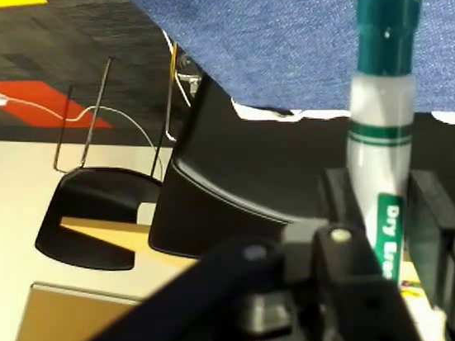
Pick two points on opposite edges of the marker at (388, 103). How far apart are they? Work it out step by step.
Actual size ≈ 1.7 cm
Opposite edges: (349, 100), (414, 105)
Apparent size = √((414 − 349)² + (105 − 100)²) = 65 px
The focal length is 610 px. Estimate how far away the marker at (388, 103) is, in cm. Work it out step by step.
Distance = focal length × actual size ÷ apparent size = 610 × 1.7 ÷ 65 = 16.0 cm
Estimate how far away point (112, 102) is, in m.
3.066
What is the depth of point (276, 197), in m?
0.950
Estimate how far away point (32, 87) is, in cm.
305.5
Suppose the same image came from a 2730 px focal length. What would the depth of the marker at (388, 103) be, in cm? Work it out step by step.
Distance = focal length × actual size ÷ apparent size = 2730 × 1.7 ÷ 65 = 71.4 cm
